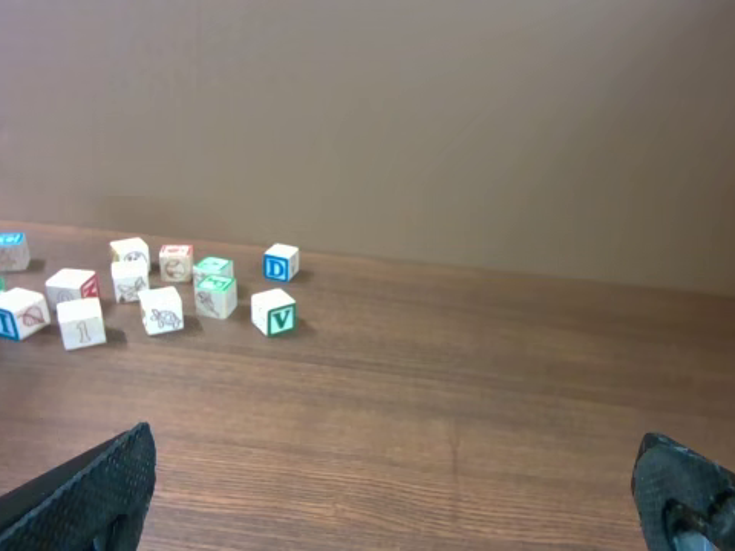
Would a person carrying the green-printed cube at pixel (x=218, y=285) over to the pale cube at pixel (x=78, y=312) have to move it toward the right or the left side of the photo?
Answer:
left
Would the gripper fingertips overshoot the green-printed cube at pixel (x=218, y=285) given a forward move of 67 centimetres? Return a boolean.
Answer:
true
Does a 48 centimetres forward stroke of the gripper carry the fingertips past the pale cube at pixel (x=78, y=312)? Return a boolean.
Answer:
true
